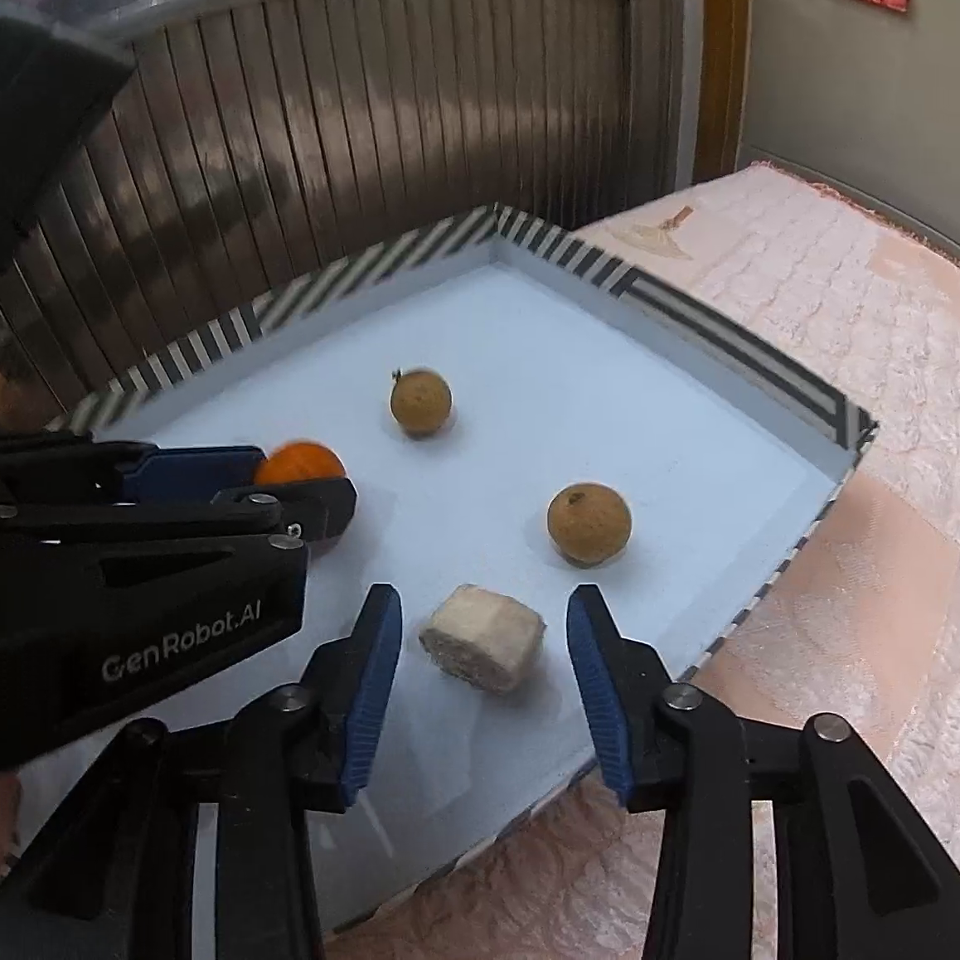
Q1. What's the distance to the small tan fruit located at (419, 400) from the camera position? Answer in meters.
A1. That's 0.185m.

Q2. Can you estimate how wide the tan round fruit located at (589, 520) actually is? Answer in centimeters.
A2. roughly 2.4cm

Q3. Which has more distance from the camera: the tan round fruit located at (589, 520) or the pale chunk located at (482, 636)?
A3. The tan round fruit sits farther back.

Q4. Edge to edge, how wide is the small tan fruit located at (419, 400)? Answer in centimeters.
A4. My estimate is 2.3cm.

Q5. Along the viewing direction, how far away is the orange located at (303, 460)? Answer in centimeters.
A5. Roughly 15.7cm from the viewpoint.

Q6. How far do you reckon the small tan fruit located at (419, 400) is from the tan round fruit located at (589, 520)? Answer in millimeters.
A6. 78mm or so.

